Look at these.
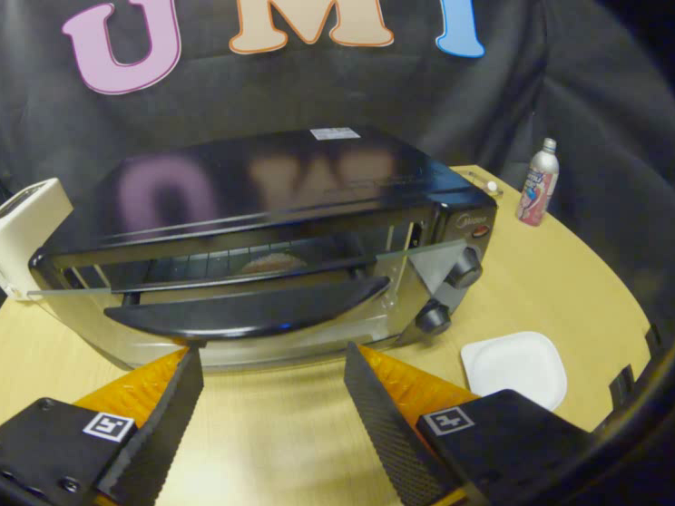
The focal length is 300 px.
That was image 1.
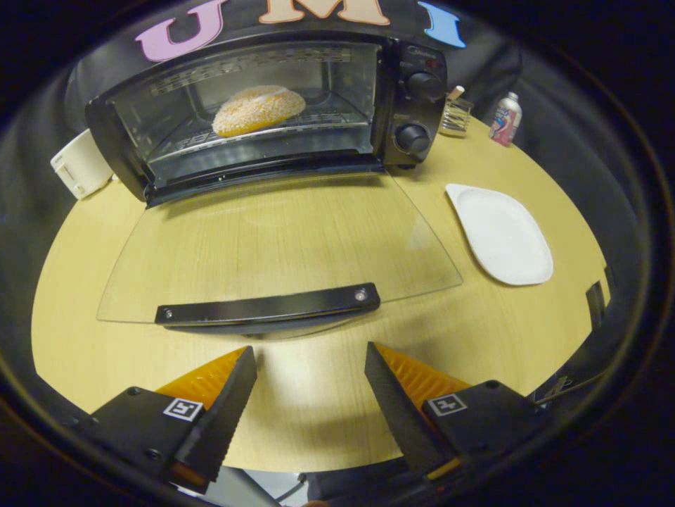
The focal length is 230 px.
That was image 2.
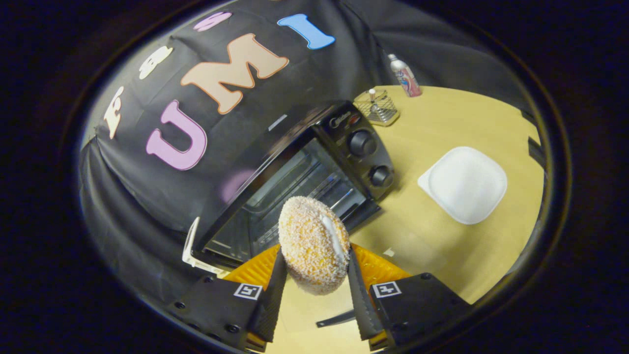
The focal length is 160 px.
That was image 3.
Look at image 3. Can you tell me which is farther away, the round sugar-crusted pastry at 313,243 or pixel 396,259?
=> pixel 396,259
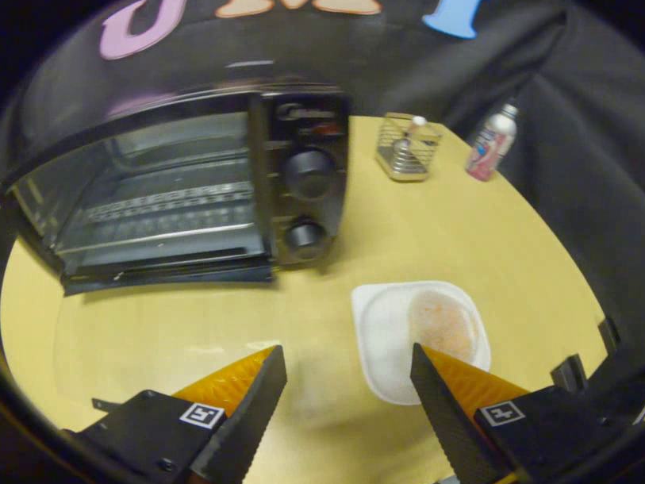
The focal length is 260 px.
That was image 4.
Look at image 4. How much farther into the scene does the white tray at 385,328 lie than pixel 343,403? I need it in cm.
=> Depth difference is 4.6cm.
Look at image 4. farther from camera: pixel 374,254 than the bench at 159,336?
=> Yes.
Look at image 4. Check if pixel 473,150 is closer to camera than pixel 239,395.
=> No.
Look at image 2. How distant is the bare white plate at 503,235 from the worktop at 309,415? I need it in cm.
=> I'd say 27.0cm.
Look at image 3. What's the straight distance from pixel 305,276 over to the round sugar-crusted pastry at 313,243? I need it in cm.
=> Around 3.1cm.
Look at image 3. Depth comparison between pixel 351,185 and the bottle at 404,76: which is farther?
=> The bottle at 404,76 lies farther out.
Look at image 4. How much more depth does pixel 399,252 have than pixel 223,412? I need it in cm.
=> Estimated 23.6cm.
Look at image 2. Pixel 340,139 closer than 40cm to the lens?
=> Yes.
